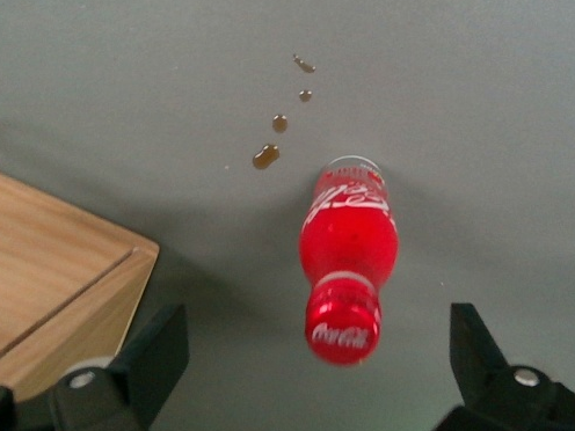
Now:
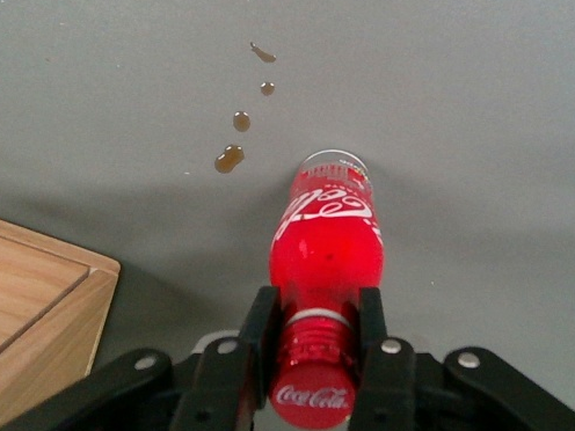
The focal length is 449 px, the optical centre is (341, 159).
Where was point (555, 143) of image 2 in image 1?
[561, 160]
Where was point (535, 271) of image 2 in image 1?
[537, 279]
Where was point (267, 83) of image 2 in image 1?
[305, 92]
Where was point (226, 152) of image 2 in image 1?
[263, 150]
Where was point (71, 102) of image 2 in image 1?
[131, 97]
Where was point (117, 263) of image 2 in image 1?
[157, 245]
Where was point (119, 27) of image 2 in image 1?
[180, 34]
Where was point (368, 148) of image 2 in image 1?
[391, 155]
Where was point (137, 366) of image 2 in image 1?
on the gripper
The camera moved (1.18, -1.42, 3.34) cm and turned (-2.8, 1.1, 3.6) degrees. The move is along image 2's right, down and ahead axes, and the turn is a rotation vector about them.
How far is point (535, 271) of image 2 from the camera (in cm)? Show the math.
Match in image 1: (537, 279)
Lens distortion: small
Without the rotation = (537, 279) rotated by (2.8, -1.1, -3.6) degrees = (531, 243)
Disparity in y = 243 - 271 = -28 px
Pixels from centre = 243 - 159 = 84 px
Depth = (focal length × move down - pixels from centre × move ahead) / disparity = (449 × (-1.42) - 84 × 3.34) / (-28) = (-637.58 - 280.56) / (-28) = -918.14 / (-28) = 32.8 cm
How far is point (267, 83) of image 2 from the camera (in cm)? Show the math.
Match in image 1: (305, 92)
Lens distortion: small
Without the rotation = (305, 92) rotated by (2.8, -1.1, -3.6) degrees = (291, 72)
Disparity in x = 291 - 267 = 24 px
Pixels from centre = 291 - 341 = -50 px
Depth = (focal length × move right - pixels from centre × move ahead) / disparity = (449 × 1.18 - (-50) × 3.34) / 24 = (529.82 - (-167)) / 24 = 696.82 / 24 = 29.0 cm
